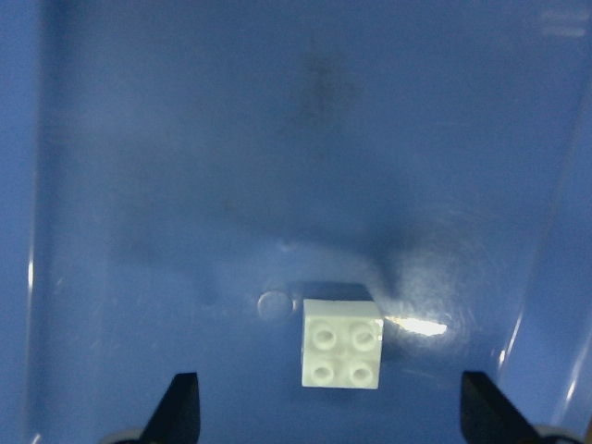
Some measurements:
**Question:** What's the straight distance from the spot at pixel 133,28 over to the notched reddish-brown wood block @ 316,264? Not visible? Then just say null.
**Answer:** null

